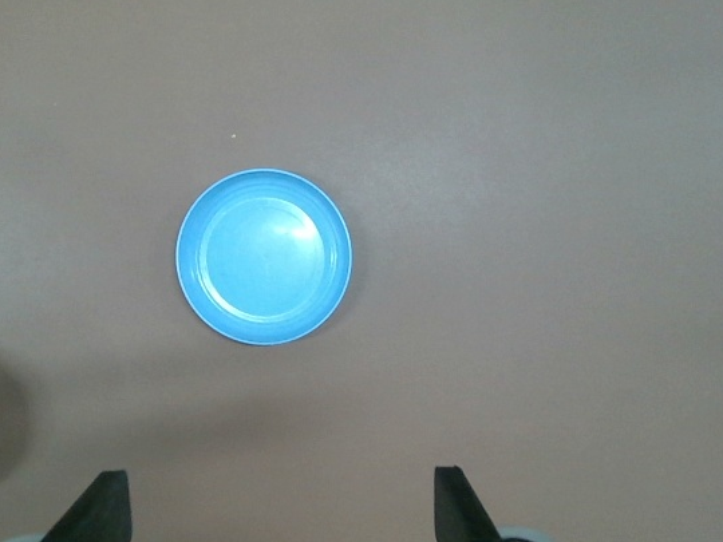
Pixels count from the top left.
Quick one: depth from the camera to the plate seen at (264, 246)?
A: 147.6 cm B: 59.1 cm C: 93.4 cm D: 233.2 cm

B

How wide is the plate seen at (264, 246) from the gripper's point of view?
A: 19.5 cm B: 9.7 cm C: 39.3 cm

A

